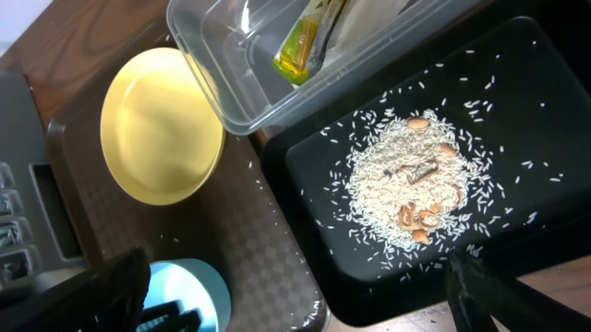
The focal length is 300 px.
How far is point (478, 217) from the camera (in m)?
0.253
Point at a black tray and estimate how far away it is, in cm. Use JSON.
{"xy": [540, 133], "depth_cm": 23.6}
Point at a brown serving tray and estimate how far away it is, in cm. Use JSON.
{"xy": [224, 229], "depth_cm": 34.5}
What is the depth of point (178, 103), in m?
0.361
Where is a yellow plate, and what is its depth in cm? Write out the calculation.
Position in the image: (162, 134)
Endpoints: (121, 69), (191, 193)
Size in pixels = √((191 - 121)² + (193 - 69)²) = 142 px
Real size ≈ 18.1 cm
Distance = focal length · real size / size in pixels = 300 · 18.1 / 142 = 38.2 cm
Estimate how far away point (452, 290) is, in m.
0.092
